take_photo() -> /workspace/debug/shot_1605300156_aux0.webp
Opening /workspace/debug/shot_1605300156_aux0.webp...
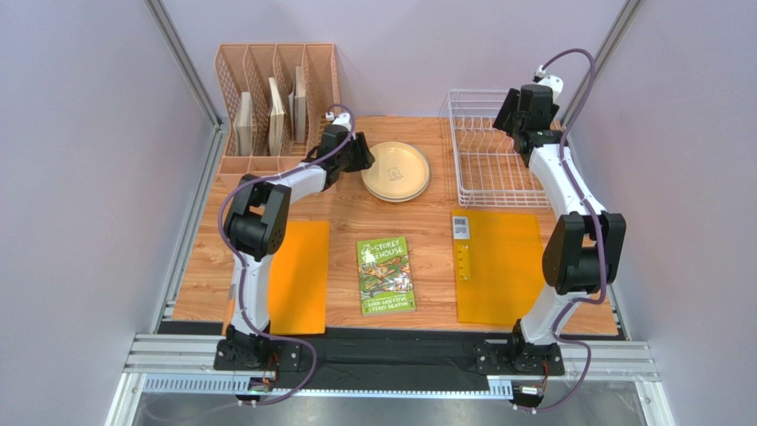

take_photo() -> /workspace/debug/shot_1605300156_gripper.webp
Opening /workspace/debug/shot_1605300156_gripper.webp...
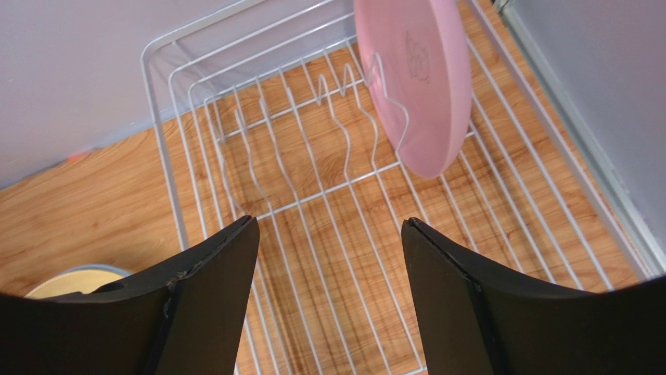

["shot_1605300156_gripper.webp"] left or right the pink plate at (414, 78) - Right
